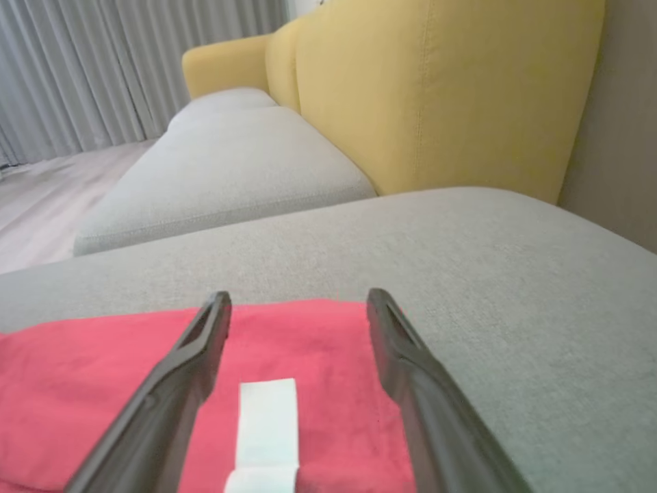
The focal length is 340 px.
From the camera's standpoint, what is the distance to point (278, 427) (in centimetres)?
13.6

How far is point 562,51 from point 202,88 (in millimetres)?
2522

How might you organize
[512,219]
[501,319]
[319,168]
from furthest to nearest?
[319,168]
[512,219]
[501,319]

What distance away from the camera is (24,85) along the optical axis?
109.90 inches

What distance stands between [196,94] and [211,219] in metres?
2.400

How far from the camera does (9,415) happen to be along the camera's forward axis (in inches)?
6.03

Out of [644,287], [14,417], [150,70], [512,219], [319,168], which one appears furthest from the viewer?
[150,70]

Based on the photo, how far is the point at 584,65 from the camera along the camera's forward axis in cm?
53.1

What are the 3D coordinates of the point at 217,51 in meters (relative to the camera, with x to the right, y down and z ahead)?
(-0.791, -1.381, 2.411)

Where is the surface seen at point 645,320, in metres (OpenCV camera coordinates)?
(0.204, 0.048, 0.227)

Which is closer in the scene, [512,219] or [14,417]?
[14,417]

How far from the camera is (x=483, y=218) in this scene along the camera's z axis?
0.364m

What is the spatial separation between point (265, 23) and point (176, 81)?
3.164 ft

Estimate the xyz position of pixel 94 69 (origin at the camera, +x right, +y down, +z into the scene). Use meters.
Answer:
(-2.101, -1.600, 2.899)

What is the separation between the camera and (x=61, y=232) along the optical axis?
140.9 cm

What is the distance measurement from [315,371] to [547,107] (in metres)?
0.572

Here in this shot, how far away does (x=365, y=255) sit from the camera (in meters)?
0.304

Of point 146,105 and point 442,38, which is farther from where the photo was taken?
point 146,105

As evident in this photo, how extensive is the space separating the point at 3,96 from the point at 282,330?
4151 millimetres

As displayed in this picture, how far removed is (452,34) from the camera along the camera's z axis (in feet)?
1.578

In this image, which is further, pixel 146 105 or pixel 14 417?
pixel 146 105

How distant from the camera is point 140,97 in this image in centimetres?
310.0

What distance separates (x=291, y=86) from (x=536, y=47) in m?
1.214
